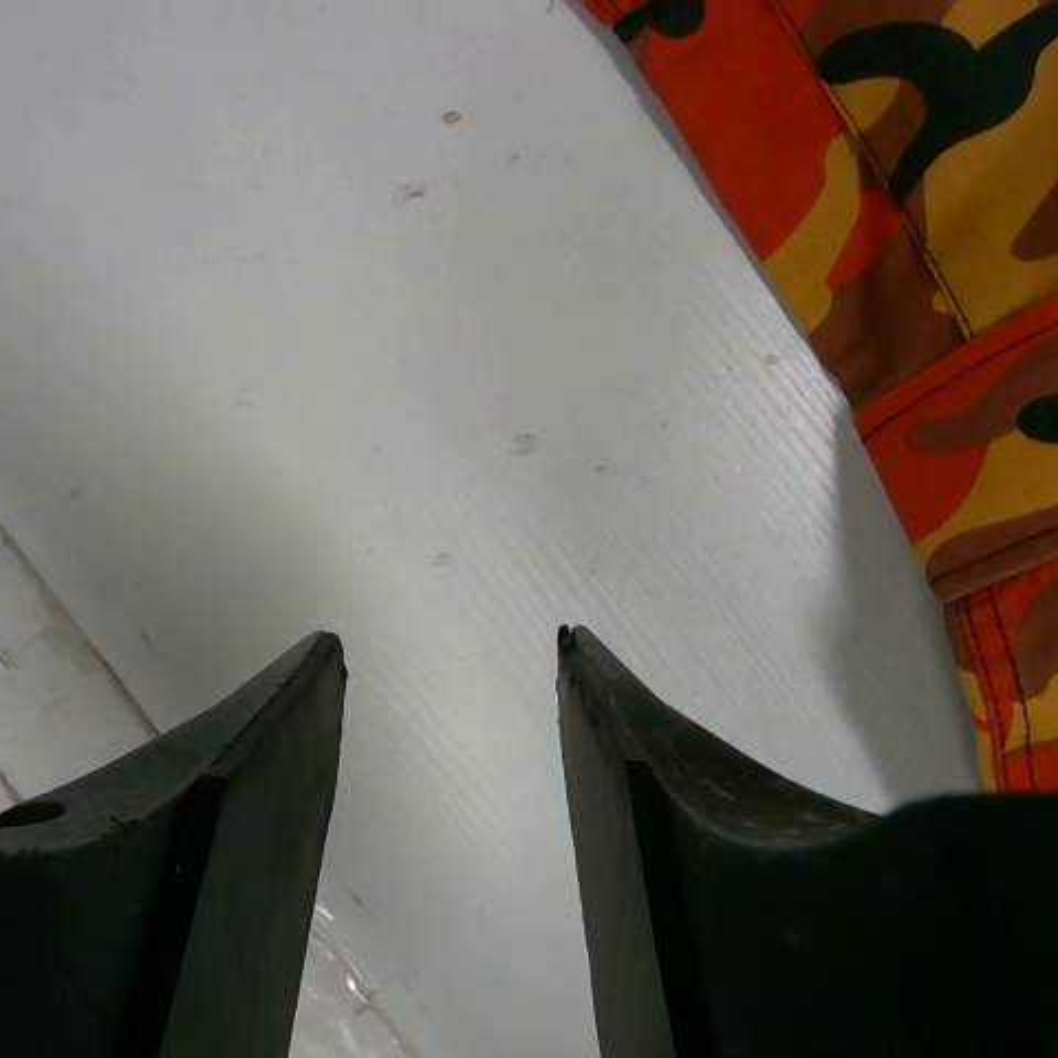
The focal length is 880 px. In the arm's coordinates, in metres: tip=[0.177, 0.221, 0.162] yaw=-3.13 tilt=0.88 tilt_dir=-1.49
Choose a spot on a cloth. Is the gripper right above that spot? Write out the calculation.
Cloth: at (948, 175)
Where the gripper would land: (502, 594)
Offset right in the picture: about 0.133 m
Offset up in the picture: about 0.121 m
Picture right, in the arm's axes = (cos(yaw), sin(yaw)) = (cos(-3.13), sin(-3.13)) = (-1.000, -0.012)
Picture up, in the arm's axes = (-sin(yaw), cos(yaw)) = (0.012, -1.000)
Move = offset right * picture right + offset up * picture up = 0.133 * (-1.000, -0.012) + 0.121 * (0.012, -1.000) = (-0.132, -0.123) m
Goal = tip + move = (0.177, 0.221) + (-0.132, -0.123) = (0.045, 0.098) m
Length of the move = sqrt((-0.132)^2 + (-0.123)^2) = 0.180 m
Lined up (within 0.02 m)? 0.180 >= 0.02, so no
